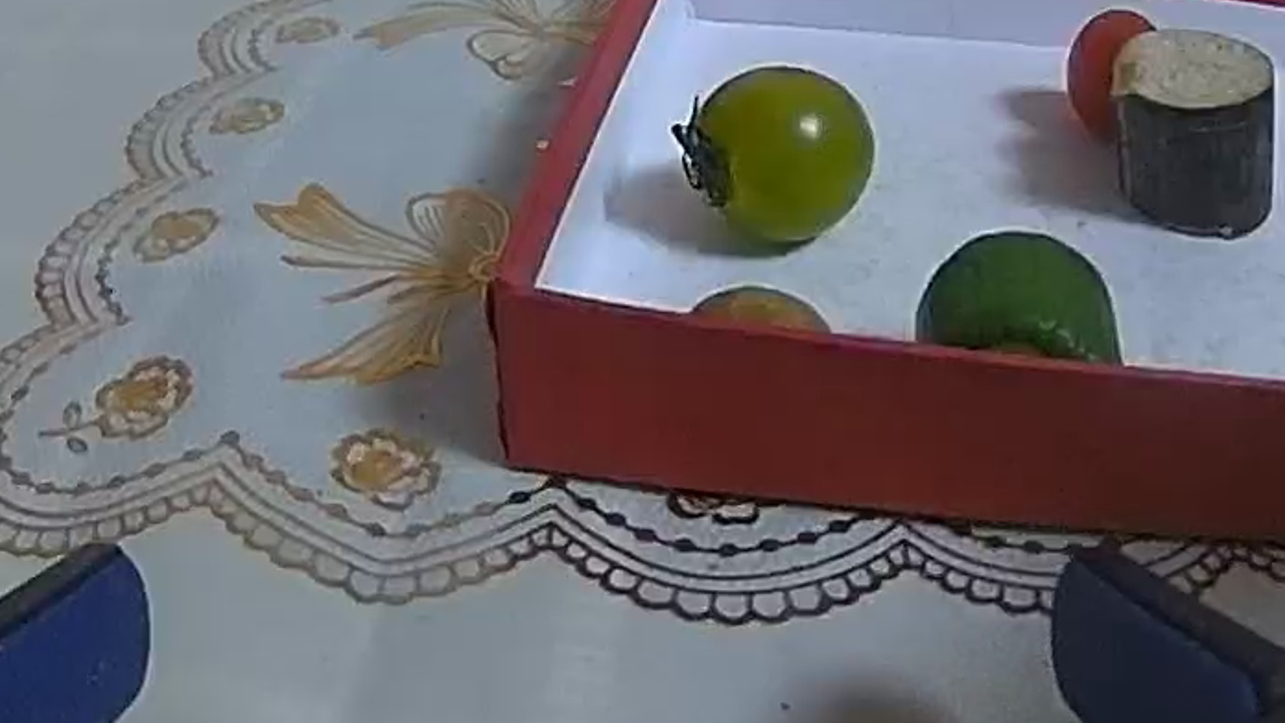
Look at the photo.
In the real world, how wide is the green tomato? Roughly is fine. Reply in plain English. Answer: The physical width of the green tomato comes out to 34 mm.
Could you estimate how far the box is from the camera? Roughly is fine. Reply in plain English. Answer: In camera coordinates, the box has a depth of 181 mm.
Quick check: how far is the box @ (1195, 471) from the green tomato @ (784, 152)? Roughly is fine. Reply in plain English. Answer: A string stretched from the box to the green tomato would measure 96 mm.
